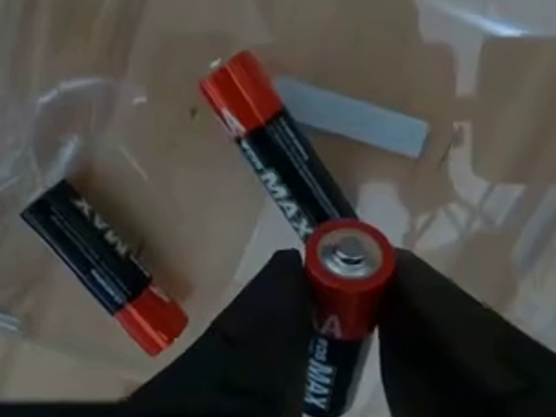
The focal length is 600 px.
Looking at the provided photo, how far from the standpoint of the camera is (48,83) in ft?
0.478

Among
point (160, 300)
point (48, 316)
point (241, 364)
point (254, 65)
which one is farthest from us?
point (48, 316)

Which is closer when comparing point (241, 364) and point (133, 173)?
point (241, 364)

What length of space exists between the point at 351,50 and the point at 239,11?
27mm

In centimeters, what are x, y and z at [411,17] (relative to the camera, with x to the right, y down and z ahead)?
(3.0, -4.3, 13.1)

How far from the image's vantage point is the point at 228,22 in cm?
13.6

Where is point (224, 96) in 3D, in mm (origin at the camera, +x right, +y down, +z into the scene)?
(-11, -24, 127)

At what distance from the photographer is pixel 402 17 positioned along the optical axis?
13.1cm

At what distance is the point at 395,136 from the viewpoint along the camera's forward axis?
0.141 m

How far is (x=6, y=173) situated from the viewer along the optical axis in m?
0.156

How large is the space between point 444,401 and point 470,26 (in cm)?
9.0

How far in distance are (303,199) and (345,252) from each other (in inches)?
1.46

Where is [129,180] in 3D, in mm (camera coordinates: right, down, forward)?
(-38, -7, 153)

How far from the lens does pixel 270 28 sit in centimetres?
13.5

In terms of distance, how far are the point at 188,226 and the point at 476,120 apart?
0.076m

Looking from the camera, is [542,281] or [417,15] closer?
[417,15]

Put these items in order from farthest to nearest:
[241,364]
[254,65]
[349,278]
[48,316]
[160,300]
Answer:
[48,316] > [160,300] > [254,65] > [349,278] > [241,364]

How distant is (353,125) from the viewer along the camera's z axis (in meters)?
0.141

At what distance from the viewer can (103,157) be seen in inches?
5.94

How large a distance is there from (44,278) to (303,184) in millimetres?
83

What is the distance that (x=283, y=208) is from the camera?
0.435 feet

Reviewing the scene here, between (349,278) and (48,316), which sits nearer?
(349,278)

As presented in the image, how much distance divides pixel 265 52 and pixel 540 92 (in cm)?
6.4
